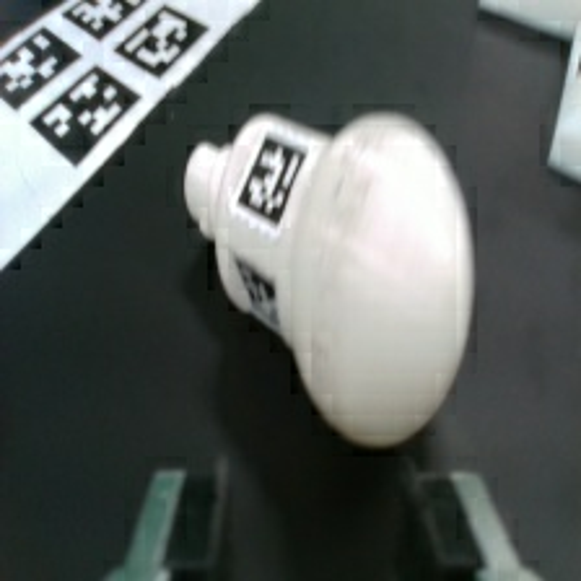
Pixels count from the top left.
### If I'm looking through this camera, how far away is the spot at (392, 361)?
0.110 m

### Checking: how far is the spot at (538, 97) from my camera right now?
0.232 m

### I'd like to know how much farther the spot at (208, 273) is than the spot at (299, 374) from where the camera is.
0.026 m

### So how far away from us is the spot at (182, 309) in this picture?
0.177 m

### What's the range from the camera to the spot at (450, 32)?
0.268 m

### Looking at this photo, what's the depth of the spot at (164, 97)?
0.251 m

